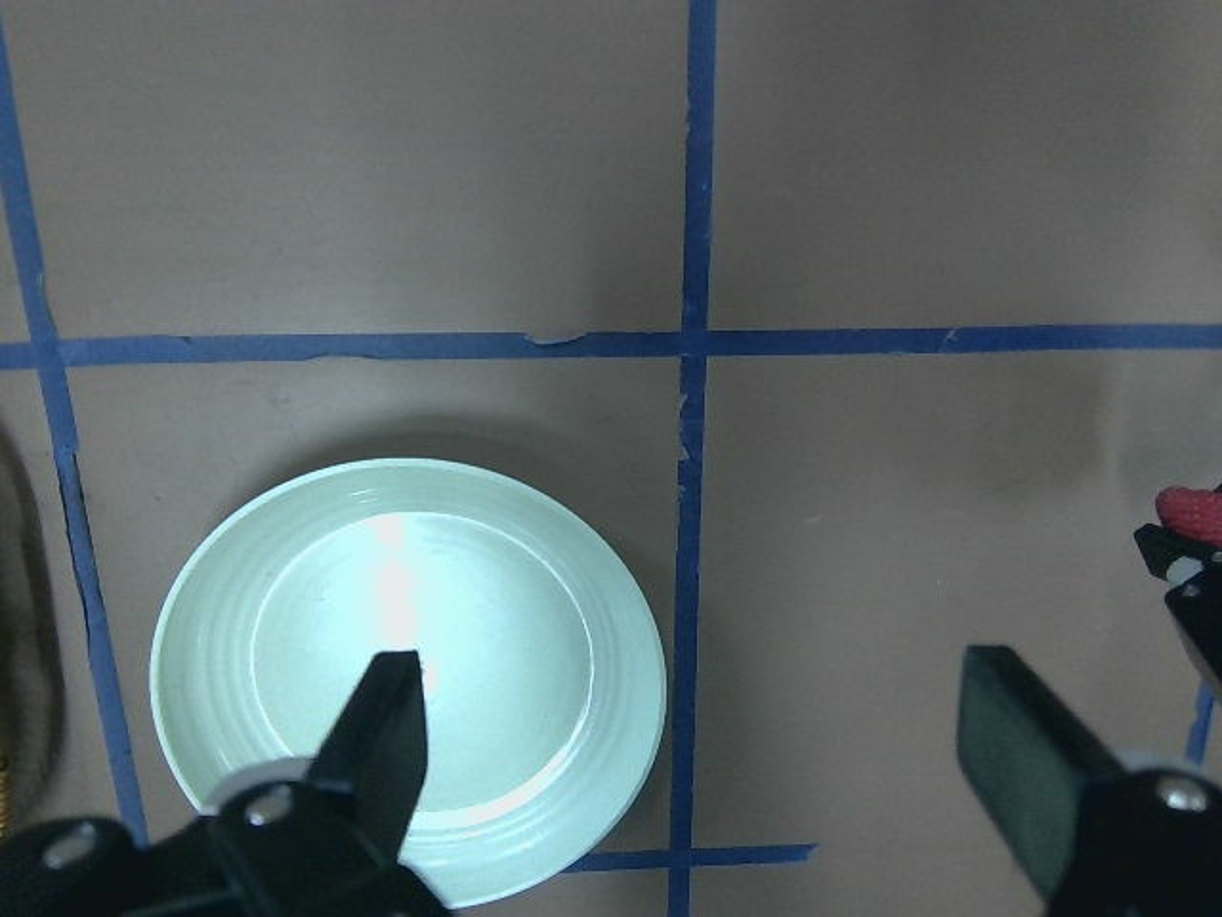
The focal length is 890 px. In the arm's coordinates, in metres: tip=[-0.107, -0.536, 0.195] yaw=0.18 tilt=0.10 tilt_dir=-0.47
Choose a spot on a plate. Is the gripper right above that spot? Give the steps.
Plate: at (451, 562)
Where the gripper would land: (625, 423)
Gap right in the picture ≈ -0.070 m
Gap up in the picture ≈ -0.052 m
Picture right, in the arm's axes = (cos(yaw), sin(yaw)) = (cos(0.18), sin(0.18)) = (0.984, 0.179)
Picture up, in the arm's axes = (-sin(yaw), cos(yaw)) = (-0.179, 0.984)
Move = gap right * picture right + gap up * picture up = -0.070 * (0.984, 0.179) + (-0.052) * (-0.179, 0.984) = (-0.060, -0.064) m
New position = tip + move = (-0.107, -0.536) + (-0.060, -0.064) = (-0.167, -0.600) m
Distance to move = sqrt((-0.060)^2 + (-0.064)^2) = 0.088 m
Lined up (within 0.02 m)? 0.088 >= 0.02, so no
